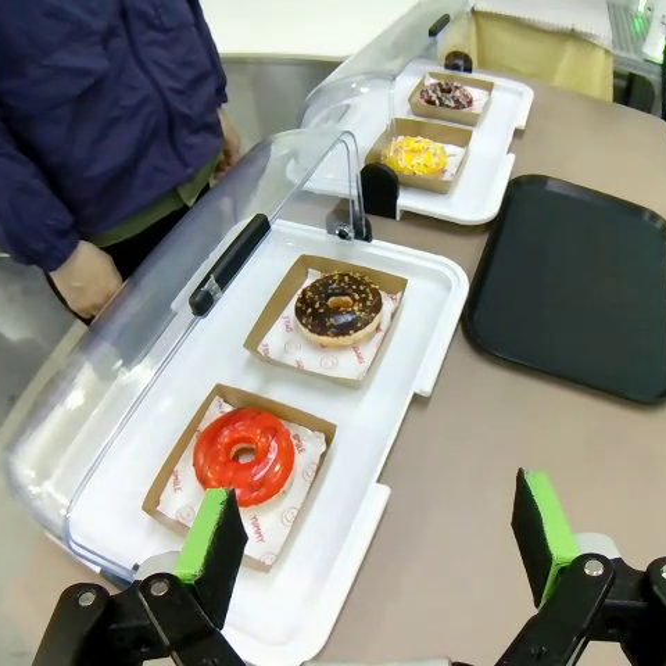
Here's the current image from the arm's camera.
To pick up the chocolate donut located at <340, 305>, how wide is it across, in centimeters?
9.3 centimeters.
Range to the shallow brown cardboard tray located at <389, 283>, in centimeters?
55.6 centimeters.
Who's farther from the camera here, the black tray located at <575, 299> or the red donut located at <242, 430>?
The black tray.
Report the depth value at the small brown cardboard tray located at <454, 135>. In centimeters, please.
73.0 centimeters.
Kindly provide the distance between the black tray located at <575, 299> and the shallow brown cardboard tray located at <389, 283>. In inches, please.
8.8 inches.
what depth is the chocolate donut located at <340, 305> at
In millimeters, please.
532 millimeters.
